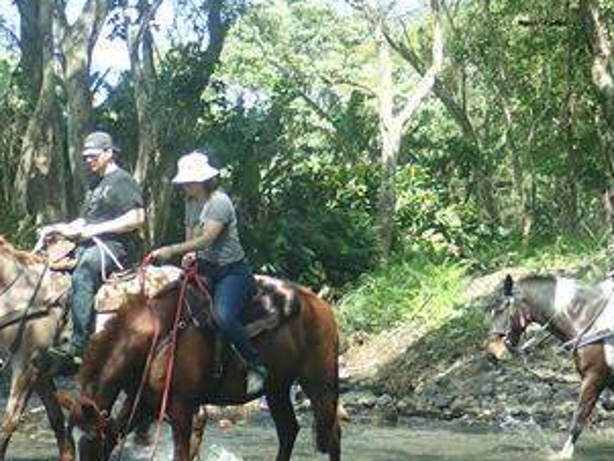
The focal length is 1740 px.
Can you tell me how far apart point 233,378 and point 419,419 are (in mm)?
7720

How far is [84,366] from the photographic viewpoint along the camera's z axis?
13.3 meters

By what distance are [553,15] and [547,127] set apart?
7.02m

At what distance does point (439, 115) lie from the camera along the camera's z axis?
59489 mm

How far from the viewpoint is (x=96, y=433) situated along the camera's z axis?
12.8 m

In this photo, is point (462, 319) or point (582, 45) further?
point (582, 45)

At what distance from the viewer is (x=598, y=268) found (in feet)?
85.7

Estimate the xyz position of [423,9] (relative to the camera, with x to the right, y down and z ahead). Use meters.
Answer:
(3.53, -6.72, 52.84)

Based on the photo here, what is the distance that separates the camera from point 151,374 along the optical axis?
13.2 meters

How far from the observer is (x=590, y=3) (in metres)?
28.4

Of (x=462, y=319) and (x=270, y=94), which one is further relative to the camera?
(x=270, y=94)

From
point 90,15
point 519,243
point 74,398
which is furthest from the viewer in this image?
point 519,243

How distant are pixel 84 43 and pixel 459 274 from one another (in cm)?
798

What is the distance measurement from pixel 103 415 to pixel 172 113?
993 inches

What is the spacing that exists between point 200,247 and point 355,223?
2661cm

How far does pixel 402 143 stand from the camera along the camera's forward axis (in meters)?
48.7

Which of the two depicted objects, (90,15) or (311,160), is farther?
(311,160)

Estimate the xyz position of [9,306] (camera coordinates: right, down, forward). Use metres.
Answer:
(-2.56, 0.66, 14.97)

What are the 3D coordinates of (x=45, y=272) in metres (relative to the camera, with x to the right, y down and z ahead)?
(-2.25, 0.36, 15.02)

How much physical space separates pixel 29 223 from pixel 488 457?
16.6 metres

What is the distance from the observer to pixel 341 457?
1624 centimetres

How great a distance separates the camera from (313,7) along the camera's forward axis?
6194 centimetres

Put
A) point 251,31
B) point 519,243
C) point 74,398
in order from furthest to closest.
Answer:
point 251,31, point 519,243, point 74,398
